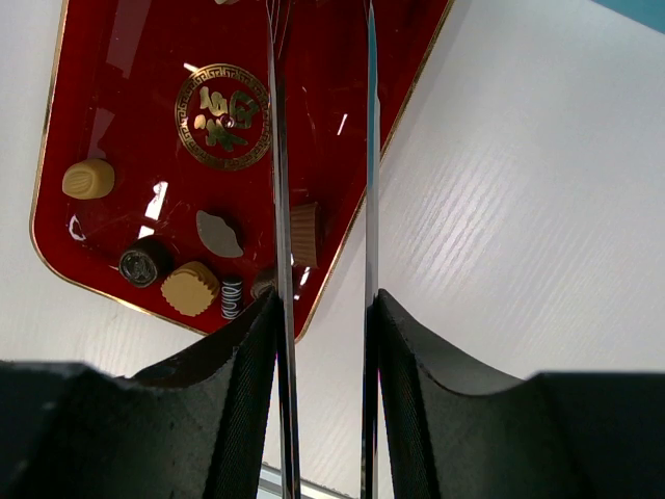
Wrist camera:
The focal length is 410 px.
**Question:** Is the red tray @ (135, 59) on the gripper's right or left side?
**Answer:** Left.

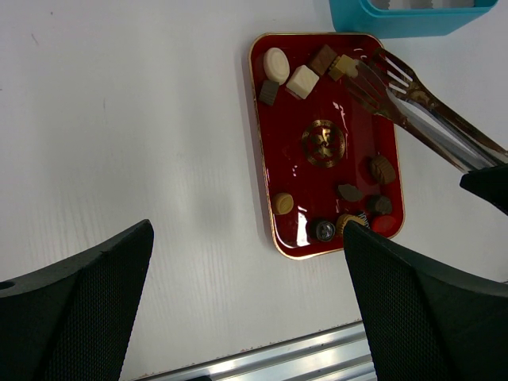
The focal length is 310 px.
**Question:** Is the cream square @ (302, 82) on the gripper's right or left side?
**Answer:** Right.

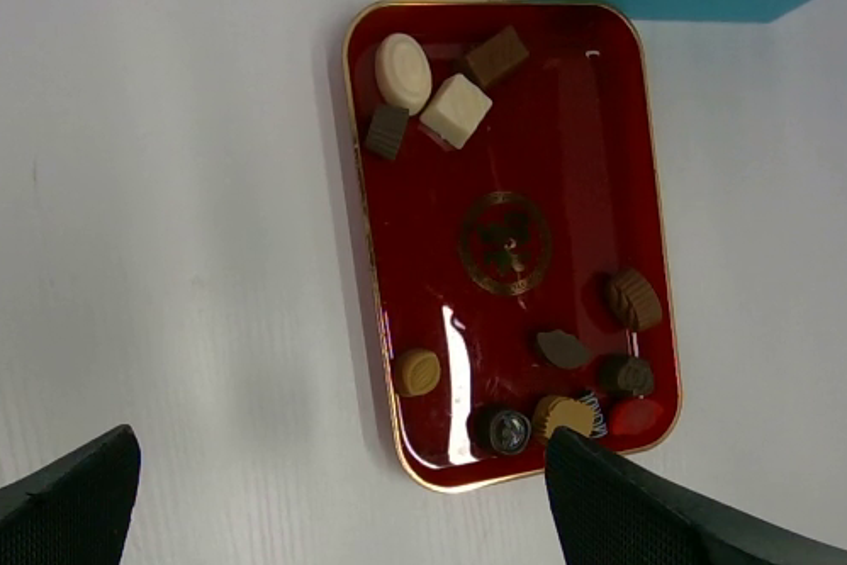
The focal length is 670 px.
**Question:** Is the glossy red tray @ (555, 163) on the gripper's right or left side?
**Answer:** Right.

